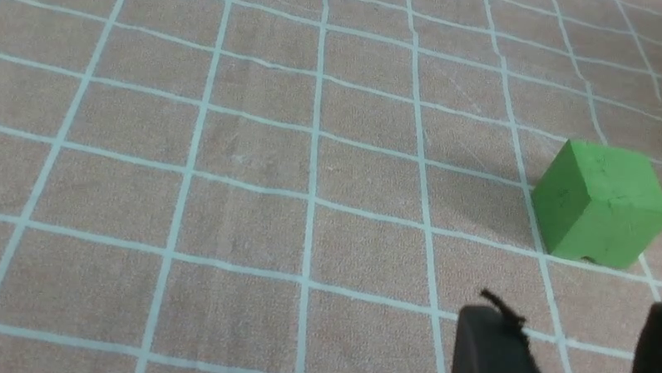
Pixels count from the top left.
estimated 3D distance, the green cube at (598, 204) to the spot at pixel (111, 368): 17 centimeters
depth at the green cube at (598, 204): 27 centimeters
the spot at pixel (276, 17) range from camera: 36 centimeters
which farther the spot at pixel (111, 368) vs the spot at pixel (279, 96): The spot at pixel (279, 96)
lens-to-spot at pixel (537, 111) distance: 37 centimeters
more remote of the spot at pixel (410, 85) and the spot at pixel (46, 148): The spot at pixel (410, 85)
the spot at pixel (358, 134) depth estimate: 31 centimeters
